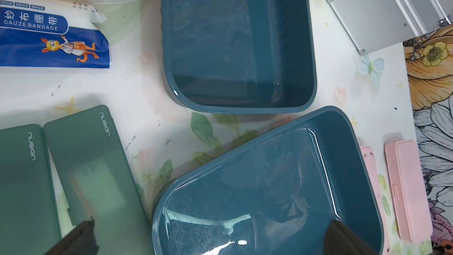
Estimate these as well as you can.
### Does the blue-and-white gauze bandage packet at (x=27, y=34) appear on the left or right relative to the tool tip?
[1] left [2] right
[1]

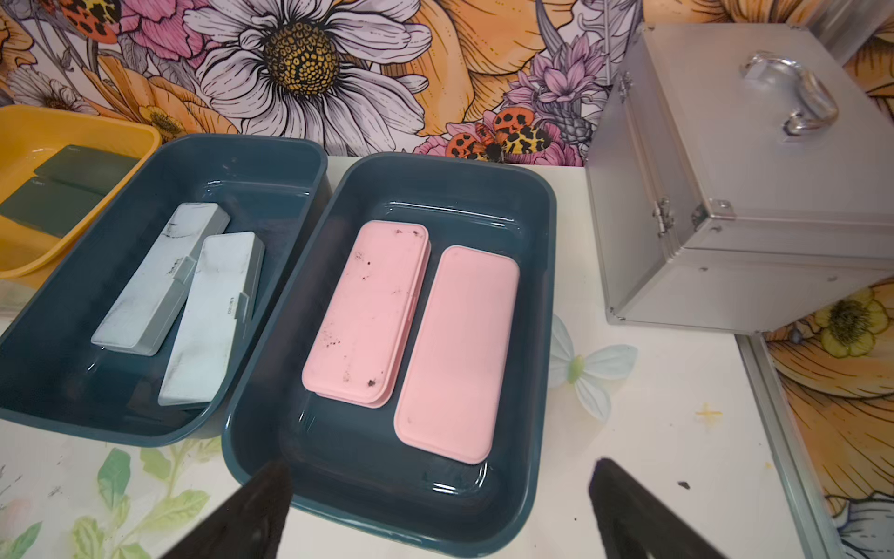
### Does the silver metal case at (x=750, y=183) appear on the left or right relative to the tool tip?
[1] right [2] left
[1]

